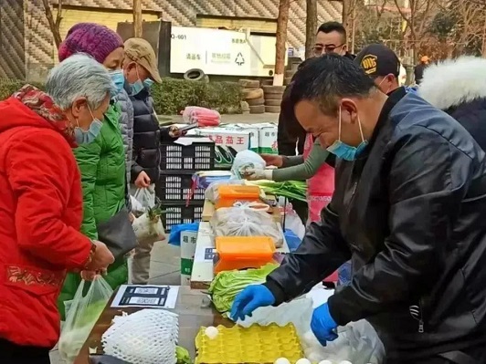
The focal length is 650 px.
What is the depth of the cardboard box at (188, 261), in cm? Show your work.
Edges: (189, 230), (185, 285)
True span ~ 37.9 cm
Span in pixels = sqrt((189 - 185)**2 + (285 - 230)**2) = 55 px
Depth = focal length * true span / span in pixels = 650 * 37.9 / 55 = 447.9 cm
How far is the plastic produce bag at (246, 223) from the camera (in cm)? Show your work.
Edges: (210, 222), (283, 236)
True span ~ 40.4 cm
Span in pixels = sqrt((283 - 210)**2 + (236 - 222)**2) = 74 px
Depth = focal length * true span / span in pixels = 650 * 40.4 / 74 = 354.9 cm
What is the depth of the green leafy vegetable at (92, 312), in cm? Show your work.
Edges: (76, 323), (107, 302)
True span ~ 16.0 cm
Span in pixels = sqrt((107 - 76)**2 + (323 - 302)**2) = 37 px
Depth = focal length * true span / span in pixels = 650 * 16.0 / 37 = 281.1 cm
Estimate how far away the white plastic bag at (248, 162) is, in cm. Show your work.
Edges: (232, 165), (265, 165)
True span ~ 25.4 cm
Span in pixels = 265 - 232 = 33 px
Depth = focal length * true span / span in pixels = 650 * 25.4 / 33 = 500.3 cm
